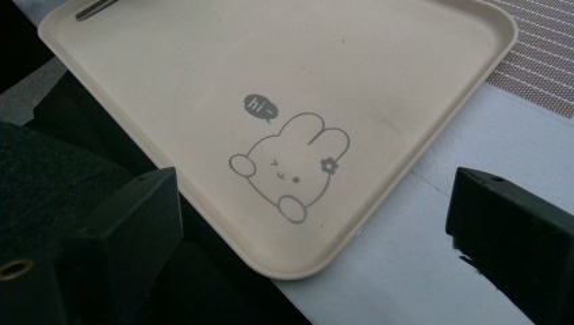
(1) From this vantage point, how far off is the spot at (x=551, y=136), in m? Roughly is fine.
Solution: 0.19 meters
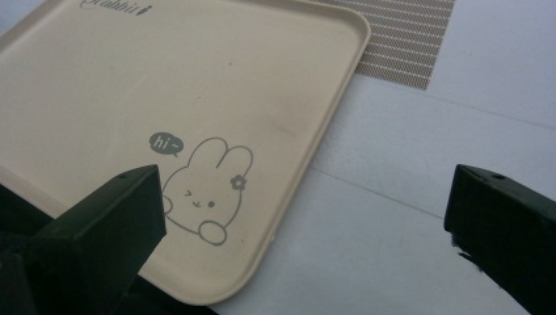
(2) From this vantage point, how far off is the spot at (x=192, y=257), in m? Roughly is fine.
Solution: 0.18 meters
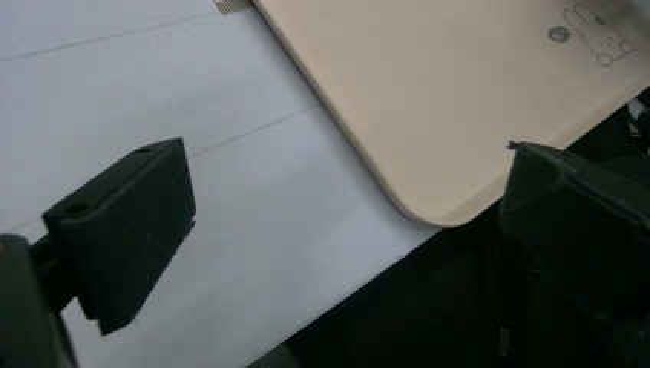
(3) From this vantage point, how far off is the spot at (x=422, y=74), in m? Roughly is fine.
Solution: 0.25 meters
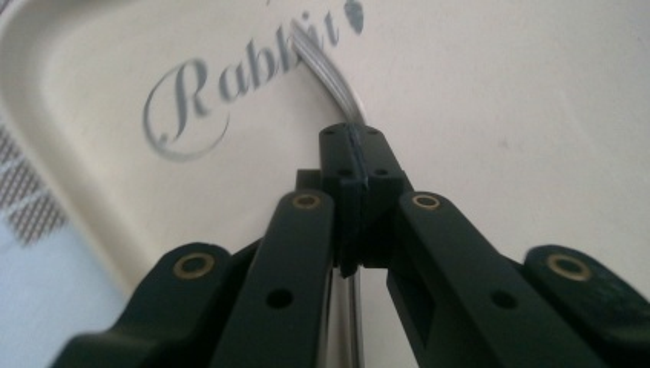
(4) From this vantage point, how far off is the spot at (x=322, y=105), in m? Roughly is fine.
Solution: 0.13 meters
